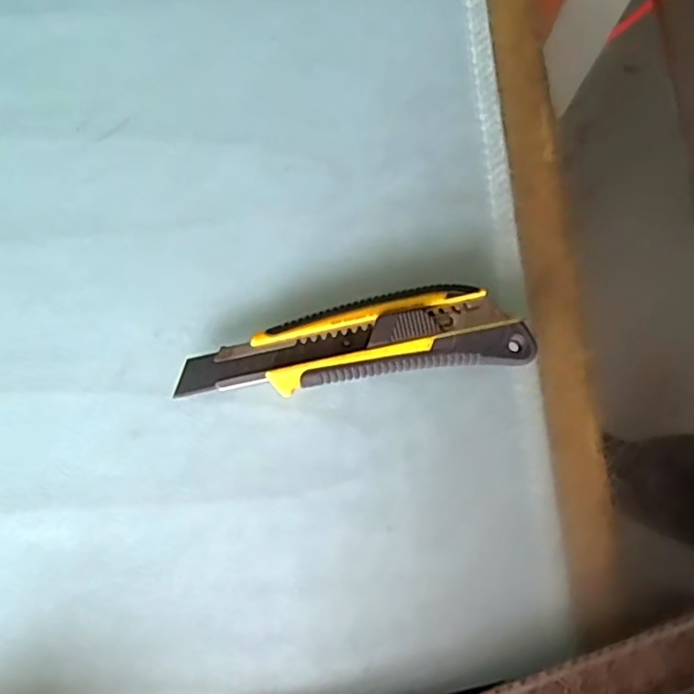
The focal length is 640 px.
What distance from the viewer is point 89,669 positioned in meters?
0.290

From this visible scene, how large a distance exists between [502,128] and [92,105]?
0.230 metres

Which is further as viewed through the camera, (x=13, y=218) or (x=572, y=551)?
(x=13, y=218)

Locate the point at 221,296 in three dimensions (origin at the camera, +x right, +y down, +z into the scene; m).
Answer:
(-0.066, -0.027, 0.335)

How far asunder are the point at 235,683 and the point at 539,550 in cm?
15.3

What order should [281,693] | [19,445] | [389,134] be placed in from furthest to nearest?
[389,134] > [19,445] > [281,693]

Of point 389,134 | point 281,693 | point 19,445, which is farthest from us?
point 389,134

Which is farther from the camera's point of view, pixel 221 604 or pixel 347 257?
pixel 347 257

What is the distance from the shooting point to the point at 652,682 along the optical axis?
0.273 metres

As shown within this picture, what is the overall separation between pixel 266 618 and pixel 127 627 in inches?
2.53

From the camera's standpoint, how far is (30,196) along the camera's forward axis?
0.348 m

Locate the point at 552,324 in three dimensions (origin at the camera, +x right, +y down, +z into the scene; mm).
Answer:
(105, -11, 324)

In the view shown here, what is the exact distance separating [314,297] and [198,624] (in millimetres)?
167

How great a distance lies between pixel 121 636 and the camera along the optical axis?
29.4 centimetres

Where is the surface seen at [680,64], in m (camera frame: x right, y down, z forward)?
(0.626, -0.530, 1.194)

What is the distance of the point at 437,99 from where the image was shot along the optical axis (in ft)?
1.179

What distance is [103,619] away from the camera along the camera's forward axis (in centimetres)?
29.6

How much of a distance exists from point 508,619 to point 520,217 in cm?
20.0

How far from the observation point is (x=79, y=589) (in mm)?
300

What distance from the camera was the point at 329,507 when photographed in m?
0.309

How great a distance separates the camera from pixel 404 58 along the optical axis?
0.365m

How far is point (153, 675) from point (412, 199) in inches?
10.48

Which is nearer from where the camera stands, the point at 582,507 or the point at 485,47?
the point at 582,507
